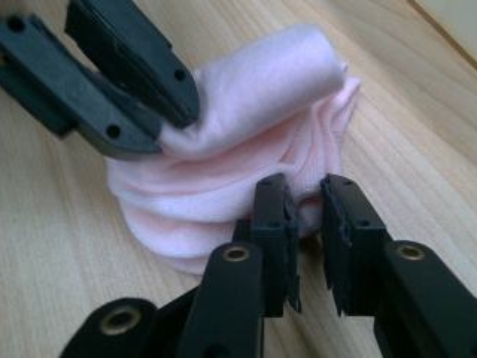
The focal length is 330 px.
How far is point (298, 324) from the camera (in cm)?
10.0
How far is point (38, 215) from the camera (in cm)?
11.2
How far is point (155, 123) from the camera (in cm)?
8.8
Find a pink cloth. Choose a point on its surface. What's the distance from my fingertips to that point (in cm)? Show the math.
Where the fingertips would meet: pixel (300, 197), depth ~ 11.2 cm
Pink cloth: pixel (276, 90), depth ~ 8.8 cm
Ahead = object depth - fingertip depth = 8.8 - 11.2 = -2.4 cm
Right of the fingertips ~ -0.8 cm
Down from the fingertips ~ -3.1 cm
Total distance = sqrt(ahead**2 + right**2 + down**2) = sqrt((-2.4)**2 + (-0.8)**2 + (-3.1)**2) = 4.0 cm
